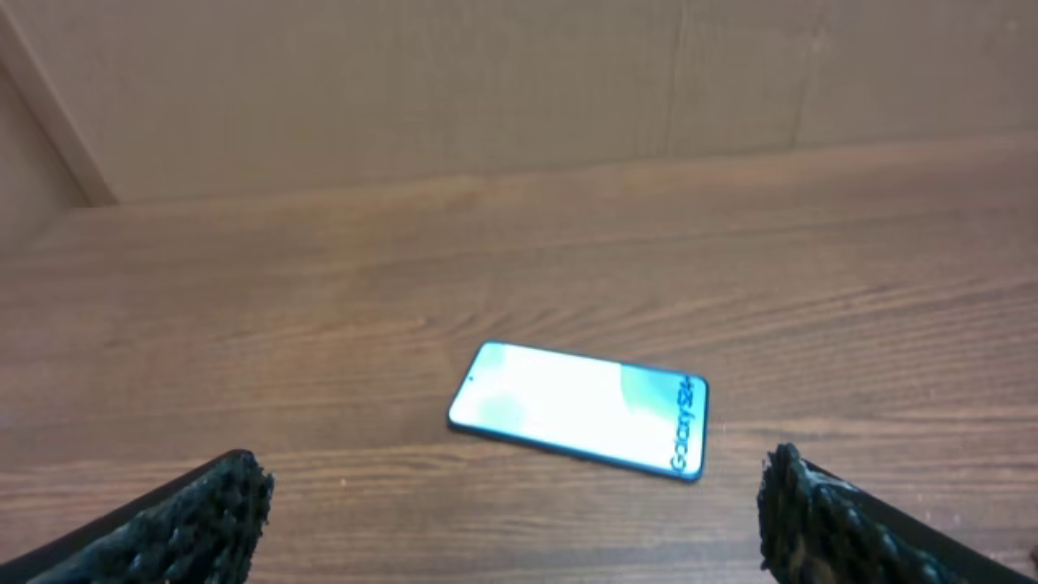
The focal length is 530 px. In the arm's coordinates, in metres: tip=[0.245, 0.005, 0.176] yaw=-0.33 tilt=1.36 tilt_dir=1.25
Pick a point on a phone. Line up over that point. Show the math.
Phone: pixel (610, 412)
Going straight down, the gripper lands: below the image
Gap right in the image ≈ 0.044 m
Gap up in the image ≈ 0.158 m
Image right, in the arm's axes = (cos(yaw), sin(yaw)) = (cos(-0.33), sin(-0.33)) = (0.946, -0.324)
Image up, in the arm's axes = (-sin(yaw), cos(yaw)) = (0.324, 0.946)
Move = gap right * image right + gap up * image up = 0.044 * (0.946, -0.324) + 0.158 * (0.324, 0.946) = (0.093, 0.135) m
New position = tip + move = (0.245, 0.005) + (0.093, 0.135) = (0.338, 0.140) m
Distance to move = sqrt(0.093^2 + 0.135^2) = 0.164 m
Lined up before moving (within 0.02 m)? 0.164 >= 0.02, so no
